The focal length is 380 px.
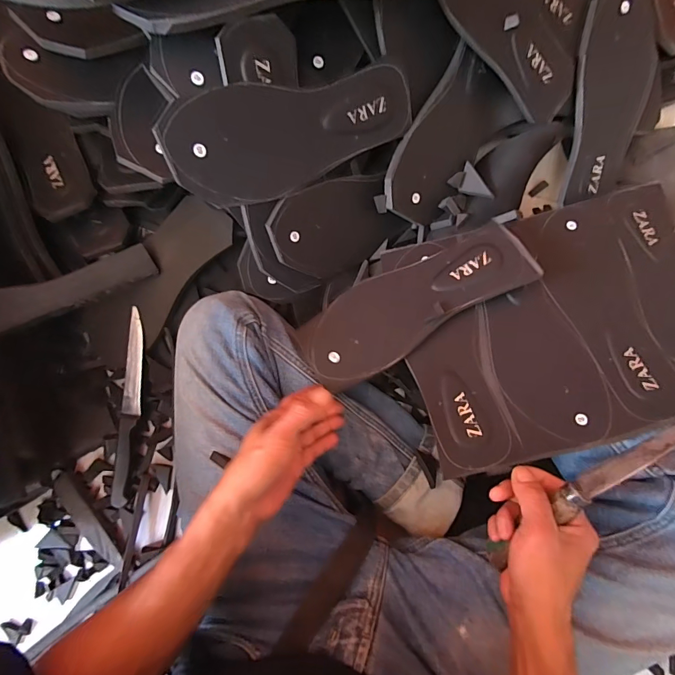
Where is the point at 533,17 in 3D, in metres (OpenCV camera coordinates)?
(0.214, -0.349, 0.416)

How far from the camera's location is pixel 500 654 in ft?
1.150

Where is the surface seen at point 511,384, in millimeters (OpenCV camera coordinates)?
(181, 49, 399)

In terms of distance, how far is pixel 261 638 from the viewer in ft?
1.153

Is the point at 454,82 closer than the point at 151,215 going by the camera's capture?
Yes

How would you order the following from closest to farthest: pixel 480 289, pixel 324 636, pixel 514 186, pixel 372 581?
pixel 324 636, pixel 372 581, pixel 480 289, pixel 514 186

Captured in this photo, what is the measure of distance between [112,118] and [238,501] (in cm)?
37.8

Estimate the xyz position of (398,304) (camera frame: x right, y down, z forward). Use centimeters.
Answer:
(6.8, -3.7, 43.2)

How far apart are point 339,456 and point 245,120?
1.181ft

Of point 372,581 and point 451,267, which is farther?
point 451,267

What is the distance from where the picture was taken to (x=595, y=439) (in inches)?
14.48

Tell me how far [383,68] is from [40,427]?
565 mm

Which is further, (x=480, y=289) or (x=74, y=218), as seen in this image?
(x=74, y=218)

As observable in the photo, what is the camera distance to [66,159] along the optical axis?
0.457 metres

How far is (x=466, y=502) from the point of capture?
44.1 centimetres

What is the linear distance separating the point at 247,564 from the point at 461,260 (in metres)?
0.388

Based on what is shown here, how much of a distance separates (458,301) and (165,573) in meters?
0.365

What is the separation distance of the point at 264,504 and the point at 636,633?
33.4 centimetres

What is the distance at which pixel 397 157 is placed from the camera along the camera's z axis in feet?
1.408

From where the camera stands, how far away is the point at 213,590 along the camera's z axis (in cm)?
30.0

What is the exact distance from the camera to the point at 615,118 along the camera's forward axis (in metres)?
0.470

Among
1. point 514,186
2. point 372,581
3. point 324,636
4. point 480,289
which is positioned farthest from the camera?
point 514,186

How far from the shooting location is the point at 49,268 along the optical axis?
0.482 metres
